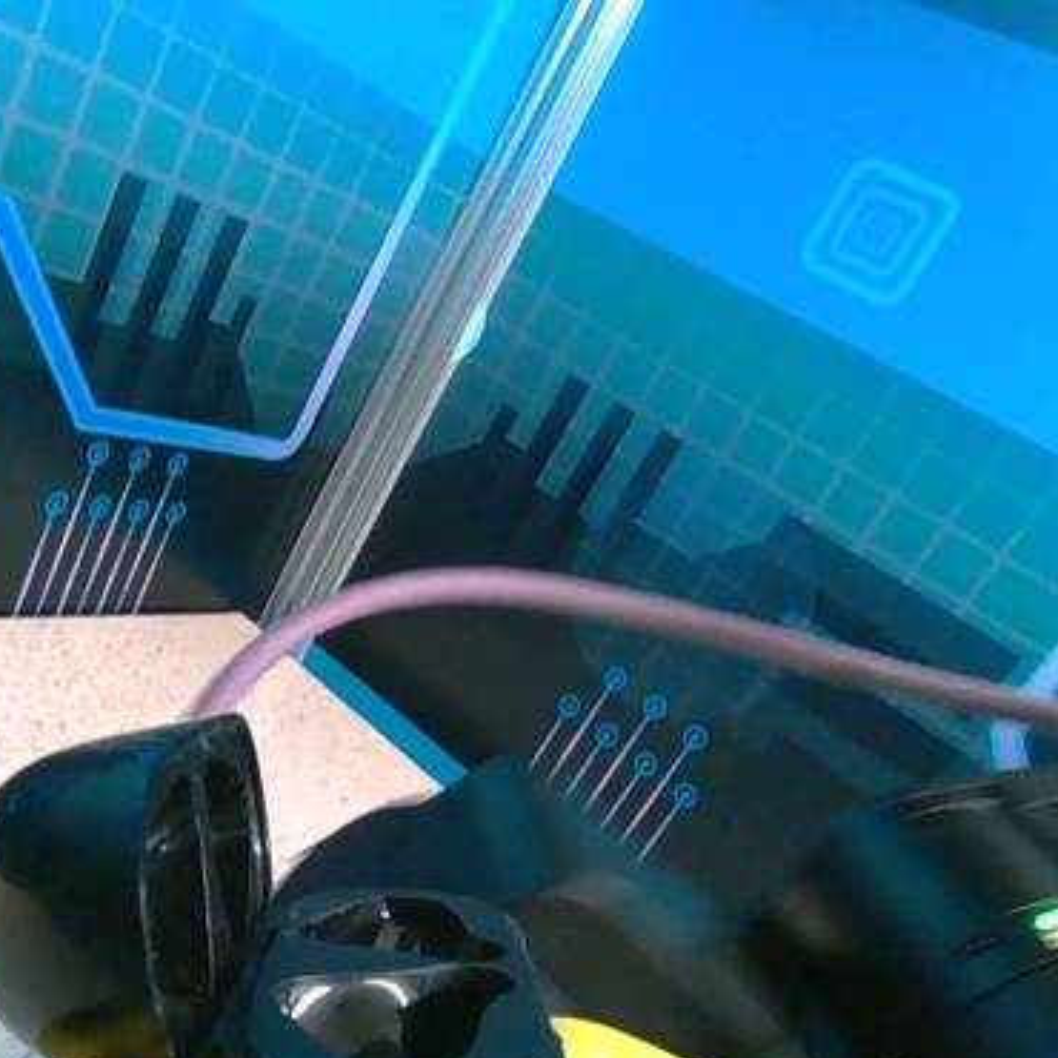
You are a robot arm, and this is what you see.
### Width across the nested-square symbol, please. Answer in cm. Reply in plain English.
Measured across, the nested-square symbol comes to 7.3cm.

### Camera distance of the blue panel? Answer in cm. Reply in plain English.
Looking through the camera, the blue panel is about 75.4cm away.

### What is the depth value of the nested-square symbol? Answer in cm. Reply in plain English.
Seen from the camera, the nested-square symbol lies at a depth of 71.4cm.

